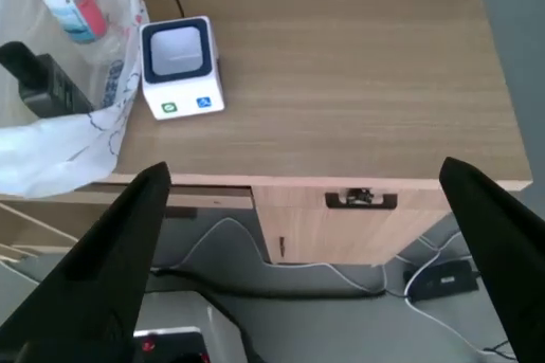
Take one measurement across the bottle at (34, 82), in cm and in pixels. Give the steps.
Real span: about 5.4 cm
Endpoints: (20, 96), (56, 63)
Span in pixels = sqrt((56 - 20)^2 + (96 - 63)^2) = 49 px
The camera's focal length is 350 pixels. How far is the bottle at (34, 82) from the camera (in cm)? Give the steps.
Distance from the camera = focal length * real span / span in pixels = 350 * 5.4 / 49 = 38.6 cm
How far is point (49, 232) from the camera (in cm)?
103.8
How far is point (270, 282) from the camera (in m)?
1.078
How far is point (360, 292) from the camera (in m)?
1.065
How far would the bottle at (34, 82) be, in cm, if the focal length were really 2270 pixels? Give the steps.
Distance from the camera = focal length * real span / span in pixels = 2270 * 5.4 / 49 = 250.2 cm
